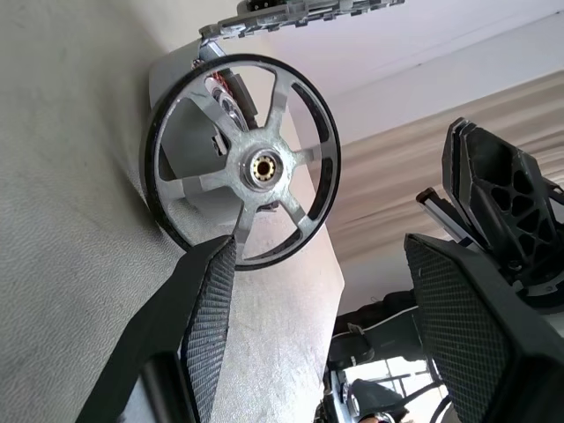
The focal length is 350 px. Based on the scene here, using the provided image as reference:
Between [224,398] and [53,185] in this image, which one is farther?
[224,398]

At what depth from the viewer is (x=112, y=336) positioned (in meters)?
0.100

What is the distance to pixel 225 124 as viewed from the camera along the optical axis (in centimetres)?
12.9

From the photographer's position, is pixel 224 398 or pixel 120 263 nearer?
pixel 120 263

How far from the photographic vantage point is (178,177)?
14.6cm

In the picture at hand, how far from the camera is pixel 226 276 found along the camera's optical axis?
10.0 cm

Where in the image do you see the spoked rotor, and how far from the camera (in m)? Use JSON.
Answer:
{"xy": [242, 163], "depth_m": 0.133}

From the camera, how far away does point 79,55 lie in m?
0.124

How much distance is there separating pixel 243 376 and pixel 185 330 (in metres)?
0.126

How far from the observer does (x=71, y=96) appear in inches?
4.49

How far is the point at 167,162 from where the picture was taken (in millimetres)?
148

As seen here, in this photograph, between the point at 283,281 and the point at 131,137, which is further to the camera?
the point at 283,281

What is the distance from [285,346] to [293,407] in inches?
1.52

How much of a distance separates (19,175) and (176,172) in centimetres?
6.3

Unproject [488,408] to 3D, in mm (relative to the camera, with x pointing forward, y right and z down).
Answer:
(64, 38, 36)

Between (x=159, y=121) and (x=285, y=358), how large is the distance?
0.596 ft

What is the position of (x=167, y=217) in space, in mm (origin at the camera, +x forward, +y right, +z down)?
(130, -44, 0)

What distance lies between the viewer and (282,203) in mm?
147
